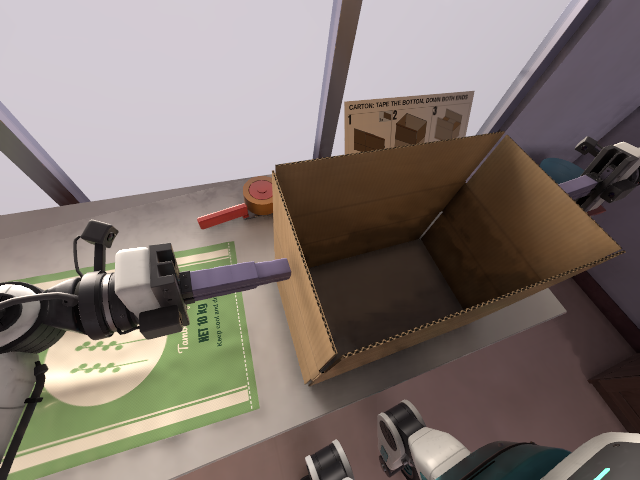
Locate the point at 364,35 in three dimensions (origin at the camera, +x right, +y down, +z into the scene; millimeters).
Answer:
(168, -771, 1024)

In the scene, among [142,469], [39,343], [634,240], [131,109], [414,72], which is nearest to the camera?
[39,343]

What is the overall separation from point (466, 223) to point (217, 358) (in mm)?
636

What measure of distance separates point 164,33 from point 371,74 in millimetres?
778

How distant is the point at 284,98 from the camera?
1127mm

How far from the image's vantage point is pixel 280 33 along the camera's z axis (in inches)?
36.51

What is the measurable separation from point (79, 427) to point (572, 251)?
0.91 metres

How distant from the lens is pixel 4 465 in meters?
0.22

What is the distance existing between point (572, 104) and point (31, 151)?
1.85m

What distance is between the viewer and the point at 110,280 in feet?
0.90

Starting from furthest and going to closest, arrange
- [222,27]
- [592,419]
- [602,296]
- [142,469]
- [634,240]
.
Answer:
[602,296] > [634,240] > [592,419] > [222,27] > [142,469]

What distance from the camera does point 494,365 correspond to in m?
1.42

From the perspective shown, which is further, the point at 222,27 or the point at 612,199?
the point at 222,27

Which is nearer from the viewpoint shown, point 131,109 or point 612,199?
point 612,199

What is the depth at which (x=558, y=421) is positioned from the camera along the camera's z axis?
4.324 feet

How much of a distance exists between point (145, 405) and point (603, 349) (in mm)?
2227

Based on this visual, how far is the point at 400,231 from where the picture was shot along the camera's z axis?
0.72 meters

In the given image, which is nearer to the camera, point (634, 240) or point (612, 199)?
point (612, 199)

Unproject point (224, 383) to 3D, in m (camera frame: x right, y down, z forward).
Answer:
(-0.195, 0.294, 0.555)

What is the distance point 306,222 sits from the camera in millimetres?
531

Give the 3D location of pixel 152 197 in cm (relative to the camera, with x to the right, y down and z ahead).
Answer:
(-47.8, -12.1, 77.5)

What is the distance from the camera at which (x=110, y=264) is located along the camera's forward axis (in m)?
0.66

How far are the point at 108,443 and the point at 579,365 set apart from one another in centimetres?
207.5
